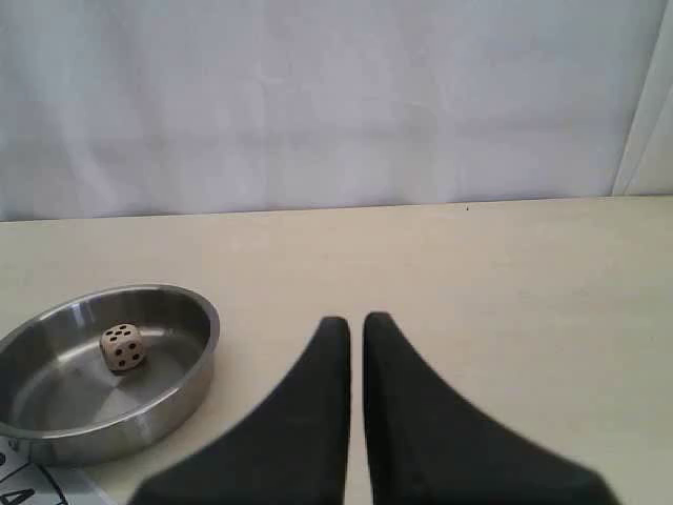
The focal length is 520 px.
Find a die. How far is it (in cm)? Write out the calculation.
Position in the image: (122, 347)
Edges: (115, 326), (129, 369)
Apparent span = √((129 − 115)² + (369 − 326)²) = 45 px
True span ≈ 3.8 cm
Depth = focal length × true span ÷ apparent span = 520 × 3.8 ÷ 45 = 43.9 cm
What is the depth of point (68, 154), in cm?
69.3
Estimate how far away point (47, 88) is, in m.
0.650
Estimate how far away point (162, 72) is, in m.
0.636
